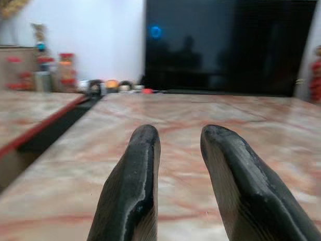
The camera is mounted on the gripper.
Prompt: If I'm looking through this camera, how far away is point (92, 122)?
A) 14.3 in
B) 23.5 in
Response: B

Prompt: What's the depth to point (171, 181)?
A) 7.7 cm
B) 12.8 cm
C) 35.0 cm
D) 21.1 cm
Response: C

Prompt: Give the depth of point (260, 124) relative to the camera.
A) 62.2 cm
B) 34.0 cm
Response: A

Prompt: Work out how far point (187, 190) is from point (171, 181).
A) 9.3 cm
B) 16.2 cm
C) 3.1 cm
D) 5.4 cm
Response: C

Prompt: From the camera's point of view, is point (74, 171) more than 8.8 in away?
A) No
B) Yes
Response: B

